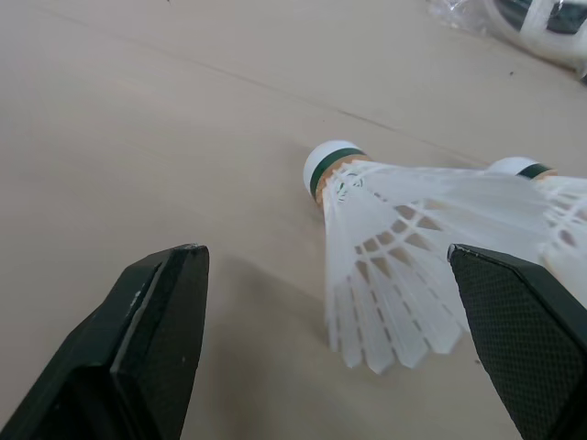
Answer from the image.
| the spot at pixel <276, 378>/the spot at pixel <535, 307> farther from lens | spot at pixel <276, 378> |
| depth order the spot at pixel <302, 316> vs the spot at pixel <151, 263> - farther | spot at pixel <302, 316> |
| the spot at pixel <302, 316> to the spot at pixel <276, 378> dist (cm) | 2 |
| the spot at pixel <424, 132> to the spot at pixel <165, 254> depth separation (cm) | 11 |
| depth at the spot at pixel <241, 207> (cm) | 14 |
